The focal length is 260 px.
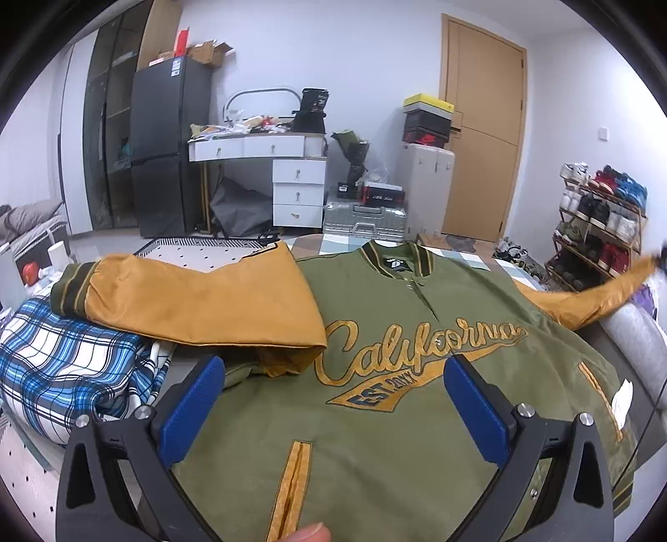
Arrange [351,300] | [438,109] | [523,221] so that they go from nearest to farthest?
[351,300] < [438,109] < [523,221]

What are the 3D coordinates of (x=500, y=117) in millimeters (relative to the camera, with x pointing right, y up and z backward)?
(1395, 1426, -1506)

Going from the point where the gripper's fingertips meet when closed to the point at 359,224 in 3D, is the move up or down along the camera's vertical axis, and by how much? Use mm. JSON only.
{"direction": "up", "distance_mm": 359}

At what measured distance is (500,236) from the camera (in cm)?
205.0

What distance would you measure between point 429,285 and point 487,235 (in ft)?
6.80

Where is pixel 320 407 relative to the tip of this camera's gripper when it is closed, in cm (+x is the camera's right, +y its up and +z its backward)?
(-1.5, -8.0, -9.2)

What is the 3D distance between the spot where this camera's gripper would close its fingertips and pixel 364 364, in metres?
0.16

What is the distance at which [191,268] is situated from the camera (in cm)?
127.1

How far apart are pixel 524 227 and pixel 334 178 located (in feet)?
5.53

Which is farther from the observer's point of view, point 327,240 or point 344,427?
point 327,240

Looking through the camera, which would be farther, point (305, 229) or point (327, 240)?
point (305, 229)

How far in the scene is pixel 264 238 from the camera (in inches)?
63.02

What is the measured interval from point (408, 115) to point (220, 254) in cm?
157.7

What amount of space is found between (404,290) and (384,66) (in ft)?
6.20

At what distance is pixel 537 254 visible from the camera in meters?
1.61

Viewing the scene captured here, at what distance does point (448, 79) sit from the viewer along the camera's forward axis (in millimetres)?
1391

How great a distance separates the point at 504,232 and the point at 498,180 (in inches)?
20.07

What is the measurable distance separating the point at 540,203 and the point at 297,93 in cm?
206.7

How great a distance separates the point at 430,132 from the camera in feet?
4.43

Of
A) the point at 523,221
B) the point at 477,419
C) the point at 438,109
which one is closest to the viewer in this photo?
the point at 477,419

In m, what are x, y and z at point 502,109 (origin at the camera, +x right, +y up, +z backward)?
(1.407, 1.492, -1.466)

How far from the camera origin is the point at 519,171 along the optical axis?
68.10 inches

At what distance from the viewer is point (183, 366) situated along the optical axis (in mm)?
201

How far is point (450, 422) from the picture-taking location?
7.97 inches

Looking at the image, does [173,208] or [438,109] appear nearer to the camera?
[438,109]

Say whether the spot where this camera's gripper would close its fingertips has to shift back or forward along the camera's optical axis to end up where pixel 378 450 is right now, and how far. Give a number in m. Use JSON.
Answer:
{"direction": "forward", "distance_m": 0.047}

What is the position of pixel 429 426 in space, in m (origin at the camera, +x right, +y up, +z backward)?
(0.085, -0.130, -0.200)
